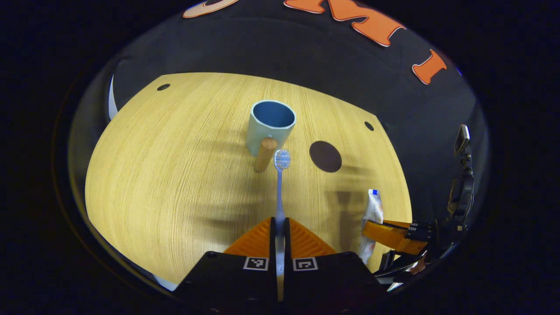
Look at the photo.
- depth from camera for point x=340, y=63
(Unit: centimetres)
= 35.7
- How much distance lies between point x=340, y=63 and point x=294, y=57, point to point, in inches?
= 6.7
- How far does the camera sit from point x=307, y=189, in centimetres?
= 29.4
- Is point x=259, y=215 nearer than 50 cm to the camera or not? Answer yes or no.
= yes
